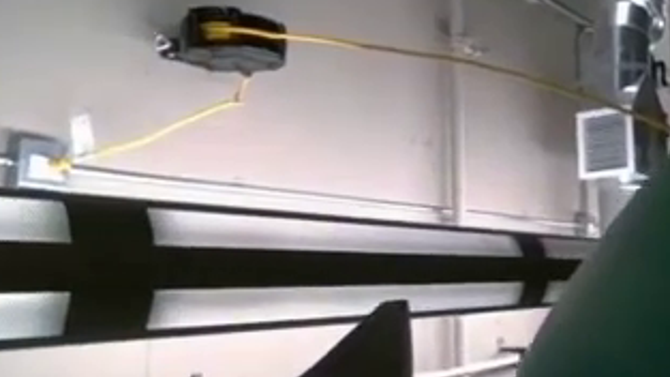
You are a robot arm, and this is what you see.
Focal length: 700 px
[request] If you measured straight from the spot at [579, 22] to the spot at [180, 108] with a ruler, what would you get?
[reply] 2.31 m.
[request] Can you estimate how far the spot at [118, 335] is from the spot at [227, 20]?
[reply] 1.06 m.
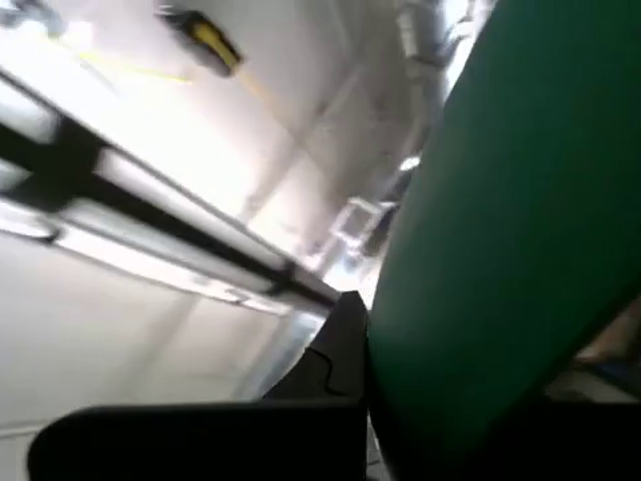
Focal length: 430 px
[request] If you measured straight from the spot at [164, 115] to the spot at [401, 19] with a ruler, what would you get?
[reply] 1.85 m.
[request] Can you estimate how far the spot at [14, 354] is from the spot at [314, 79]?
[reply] 2.14 m.
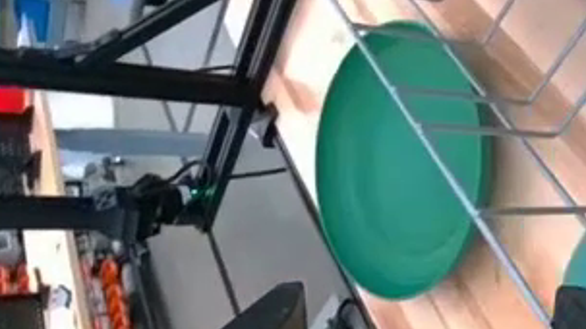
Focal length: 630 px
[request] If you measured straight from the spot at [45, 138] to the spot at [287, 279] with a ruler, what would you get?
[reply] 1.06 m.
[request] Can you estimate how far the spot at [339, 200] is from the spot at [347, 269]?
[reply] 0.08 m.
